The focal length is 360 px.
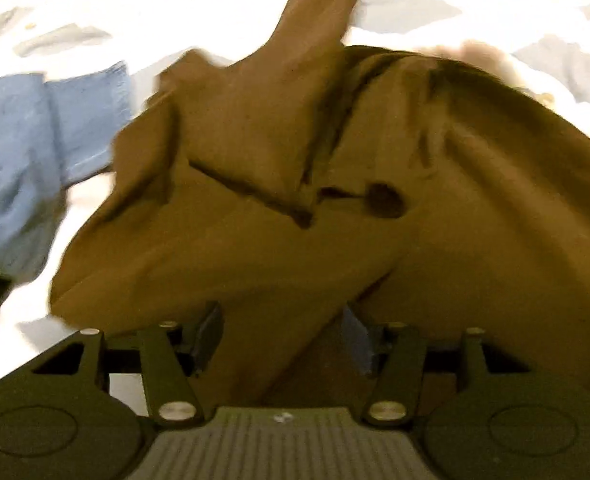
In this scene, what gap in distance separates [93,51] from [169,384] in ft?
1.627

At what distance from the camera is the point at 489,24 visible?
0.354 meters

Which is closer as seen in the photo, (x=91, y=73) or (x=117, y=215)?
(x=117, y=215)

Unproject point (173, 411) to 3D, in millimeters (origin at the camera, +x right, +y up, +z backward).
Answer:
(-23, -33, -62)

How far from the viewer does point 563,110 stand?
0.890 feet

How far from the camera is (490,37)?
34.2 cm

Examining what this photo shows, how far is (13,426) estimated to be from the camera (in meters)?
0.045

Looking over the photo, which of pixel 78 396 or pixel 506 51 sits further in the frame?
pixel 506 51

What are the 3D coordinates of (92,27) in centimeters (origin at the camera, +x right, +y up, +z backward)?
(-31.3, 32.5, -42.2)

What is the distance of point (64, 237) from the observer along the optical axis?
28.3 centimetres

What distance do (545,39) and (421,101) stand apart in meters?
0.302

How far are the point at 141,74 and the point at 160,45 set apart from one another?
2.25 inches

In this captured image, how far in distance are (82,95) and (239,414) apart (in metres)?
0.412

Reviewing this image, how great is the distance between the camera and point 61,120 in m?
0.320

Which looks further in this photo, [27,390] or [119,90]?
[119,90]

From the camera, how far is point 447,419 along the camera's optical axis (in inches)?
2.26

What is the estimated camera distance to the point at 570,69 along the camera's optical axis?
30.6 centimetres

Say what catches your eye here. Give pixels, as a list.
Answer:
- brown garment (338, 184)
